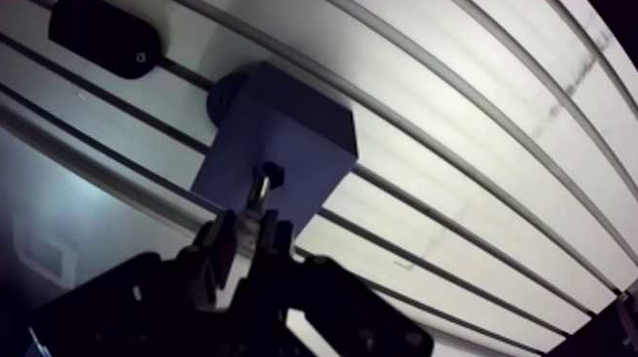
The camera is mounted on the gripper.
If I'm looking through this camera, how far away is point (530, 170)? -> It's about 28.1 centimetres away.
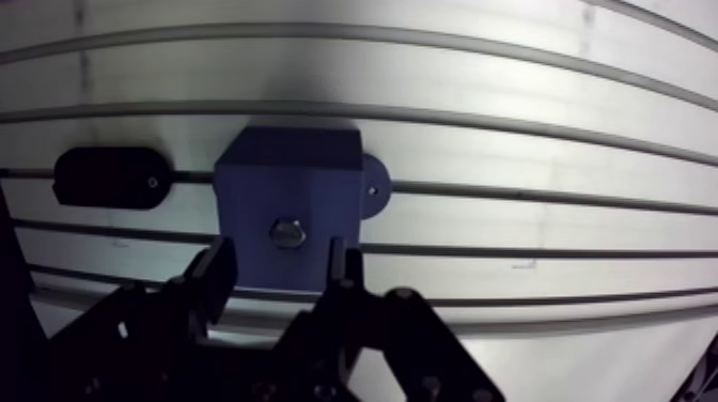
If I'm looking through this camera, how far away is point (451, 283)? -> It's about 31.5 centimetres away.
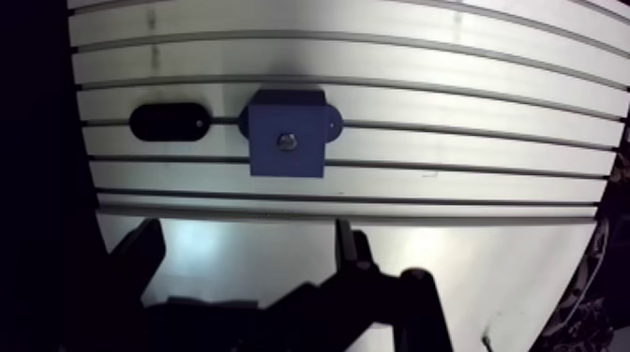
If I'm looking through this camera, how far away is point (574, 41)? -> It's about 34.8 centimetres away.
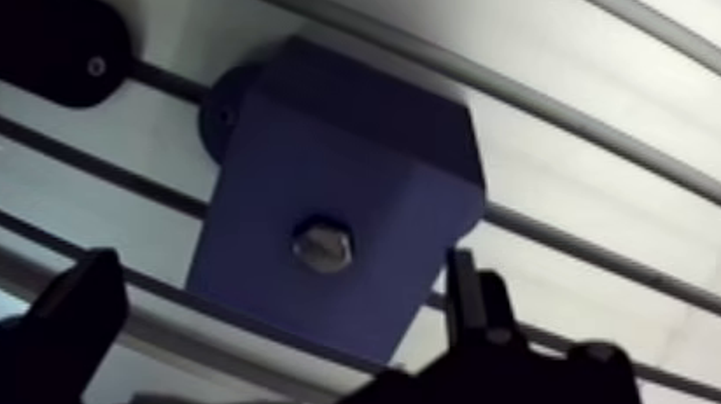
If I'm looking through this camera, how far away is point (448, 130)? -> It's about 22.2 centimetres away.
